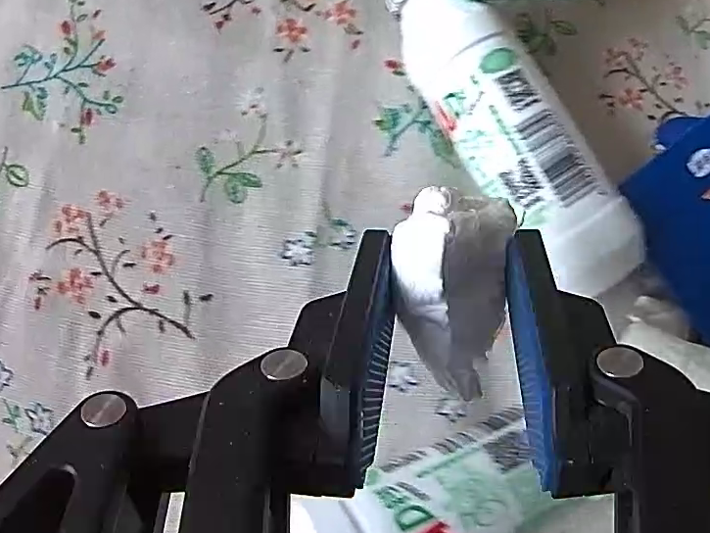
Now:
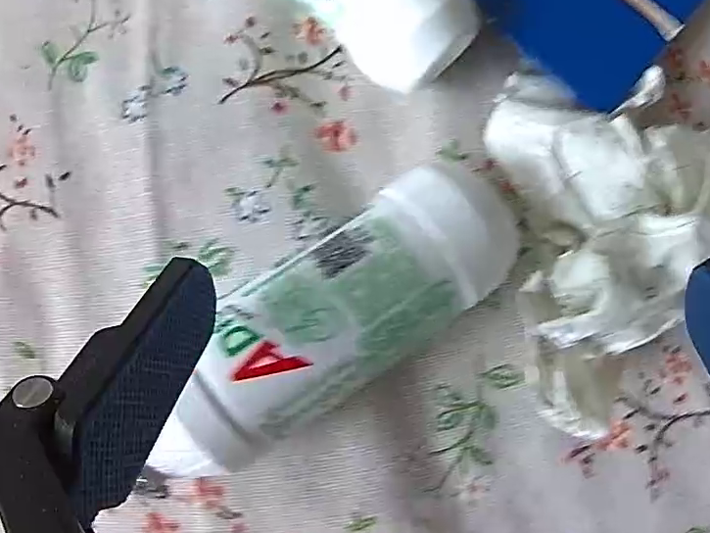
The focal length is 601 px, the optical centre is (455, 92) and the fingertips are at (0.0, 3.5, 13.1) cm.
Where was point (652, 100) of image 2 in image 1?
out of view
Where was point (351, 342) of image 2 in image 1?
[507, 529]
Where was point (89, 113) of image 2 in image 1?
[244, 240]
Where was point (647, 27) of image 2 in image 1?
out of view
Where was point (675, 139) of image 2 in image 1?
out of view
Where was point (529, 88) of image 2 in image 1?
[660, 314]
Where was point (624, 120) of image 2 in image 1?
out of view
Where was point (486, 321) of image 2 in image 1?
[581, 505]
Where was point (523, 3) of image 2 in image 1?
[668, 233]
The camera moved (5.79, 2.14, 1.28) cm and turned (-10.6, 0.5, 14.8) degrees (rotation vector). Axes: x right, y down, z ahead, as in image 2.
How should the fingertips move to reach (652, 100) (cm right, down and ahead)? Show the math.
Same point in image 1: out of view, so can't triangulate
Depth by eye ≈ 18.3 cm
Right of the camera ≈ 6.2 cm
Down from the camera ≈ 0.2 cm
Offset = (right, down, depth) - fingertips = (6.2, 0.2, 18.3) - (0.0, 3.5, 13.1) = (6.2, -3.3, 5.2) cm
Between the fingers? no
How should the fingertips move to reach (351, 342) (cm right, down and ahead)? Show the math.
Same point in image 1: (507, 529)
Lens distortion: too large to triangulate
Depth by eye ≈ 12.1 cm
Right of the camera ≈ -2.3 cm
Down from the camera ≈ 5.4 cm
Offset = (right, down, depth) - fingertips = (-2.3, 5.4, 12.1) - (0.0, 3.5, 13.1) = (-2.3, 1.9, -1.0) cm
Between the fingers? maybe
